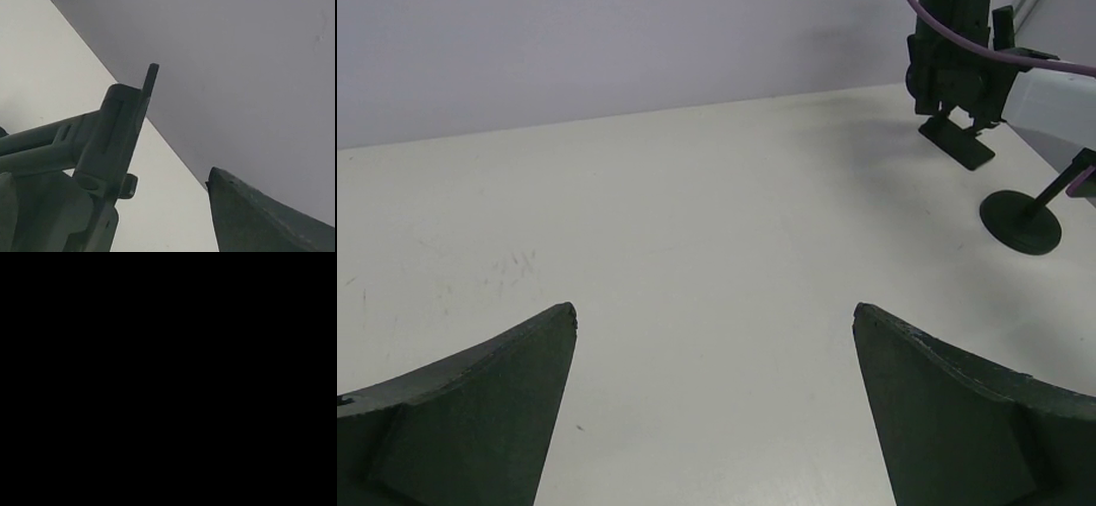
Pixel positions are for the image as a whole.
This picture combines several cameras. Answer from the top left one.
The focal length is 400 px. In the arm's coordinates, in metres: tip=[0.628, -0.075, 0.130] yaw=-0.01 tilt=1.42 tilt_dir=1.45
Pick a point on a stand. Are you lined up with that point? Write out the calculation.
Stand: pixel (62, 216)
Spot straight below the gripper: (112, 177)
Offset right in the picture ≈ 0.037 m (measured in the arm's xy plane; from this camera angle, the point appears left of the landing spot)
Offset up in the picture ≈ 0.015 m (measured in the arm's xy plane; from this camera angle, the point appears below the landing spot)
Picture right, in the arm's axes = (cos(yaw), sin(yaw)) = (cos(-0.01), sin(-0.01)) = (1.000, -0.010)
Picture up, in the arm's axes = (-sin(yaw), cos(yaw)) = (0.010, 1.000)
Move = offset right * picture right + offset up * picture up = 0.037 * (1.000, -0.010) + 0.015 * (0.010, 1.000) = (0.037, 0.015) m
Goal = tip + move = (0.628, -0.075) + (0.037, 0.015) = (0.665, -0.060) m
Length of the move = sqrt(0.037^2 + 0.015^2) = 0.040 m
Lined up (within 0.02 m)? 0.040 >= 0.02, so no
